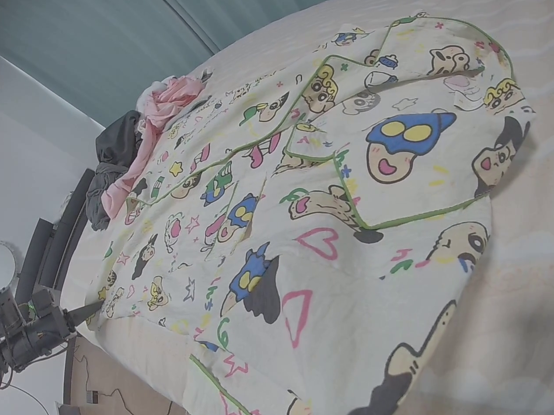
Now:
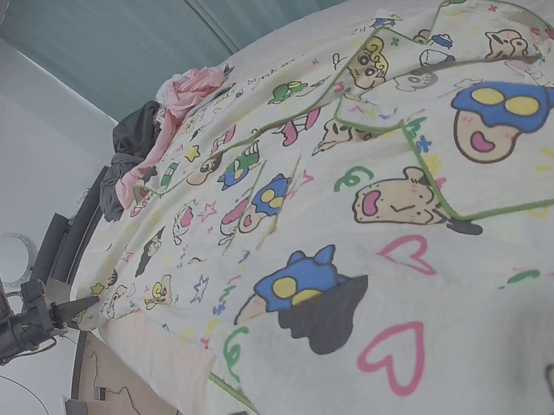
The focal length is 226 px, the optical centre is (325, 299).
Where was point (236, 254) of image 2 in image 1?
[216, 259]
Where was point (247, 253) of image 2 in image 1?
[223, 258]
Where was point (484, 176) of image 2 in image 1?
[387, 194]
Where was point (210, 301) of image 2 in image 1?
[200, 299]
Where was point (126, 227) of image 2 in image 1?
[121, 234]
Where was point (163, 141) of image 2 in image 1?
[144, 152]
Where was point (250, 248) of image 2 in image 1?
[226, 254]
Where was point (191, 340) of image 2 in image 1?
[185, 331]
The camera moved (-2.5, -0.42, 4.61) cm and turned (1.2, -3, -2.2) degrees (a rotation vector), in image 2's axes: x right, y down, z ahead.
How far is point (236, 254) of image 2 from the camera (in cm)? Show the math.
In image 1: (216, 259)
Lens distortion: too large to triangulate
Depth ≈ 14.2 cm
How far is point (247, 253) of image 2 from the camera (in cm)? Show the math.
In image 1: (223, 258)
Lens distortion: too large to triangulate
Depth ≈ 13.6 cm
